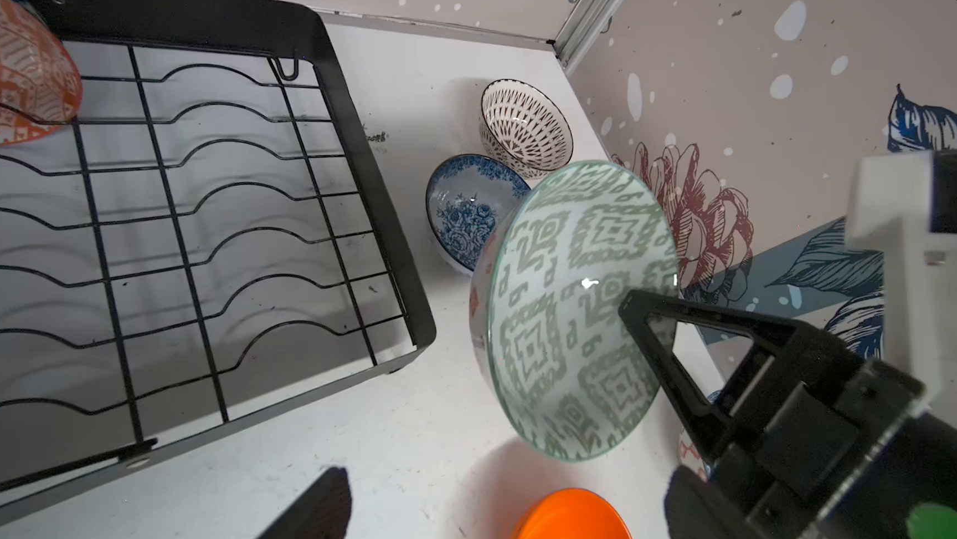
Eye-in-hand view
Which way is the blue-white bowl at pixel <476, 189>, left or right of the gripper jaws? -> left
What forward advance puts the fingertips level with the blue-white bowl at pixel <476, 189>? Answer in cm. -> 31.0 cm
